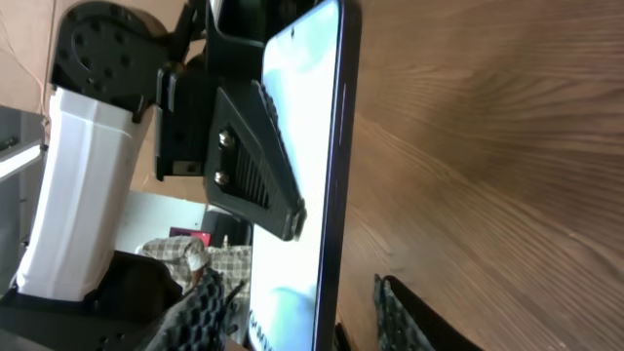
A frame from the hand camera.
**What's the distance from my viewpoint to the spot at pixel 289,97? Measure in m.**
0.126 meters.

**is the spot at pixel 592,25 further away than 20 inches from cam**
No.

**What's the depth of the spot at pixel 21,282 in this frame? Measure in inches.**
10.3 inches.

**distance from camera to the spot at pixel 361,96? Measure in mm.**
718 millimeters.

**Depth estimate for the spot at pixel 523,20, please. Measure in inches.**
13.6 inches.

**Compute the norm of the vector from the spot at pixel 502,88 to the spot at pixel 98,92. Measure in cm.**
38.8 centimeters.

